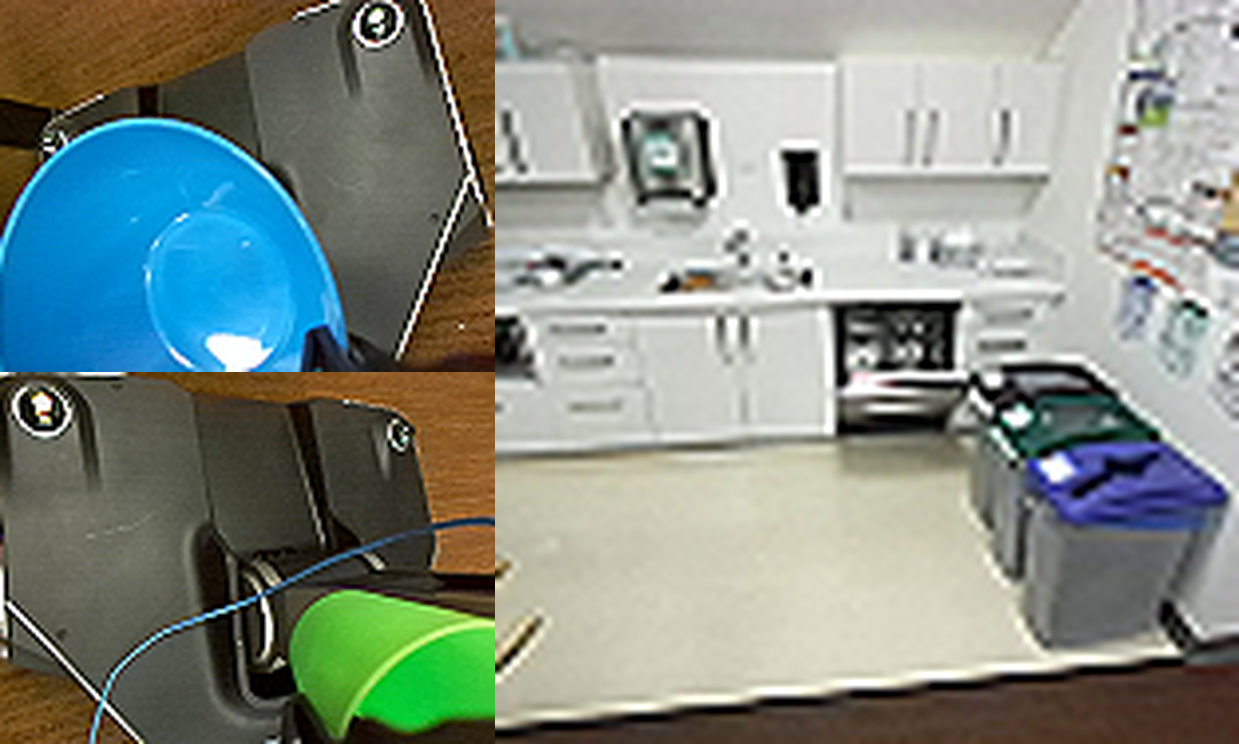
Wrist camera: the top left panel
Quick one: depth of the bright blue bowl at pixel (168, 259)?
about 202 mm

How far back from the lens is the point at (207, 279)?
about 191 mm

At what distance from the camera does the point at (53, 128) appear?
about 640 mm

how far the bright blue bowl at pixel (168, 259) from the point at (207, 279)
about 27 mm

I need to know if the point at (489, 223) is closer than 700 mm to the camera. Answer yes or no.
yes

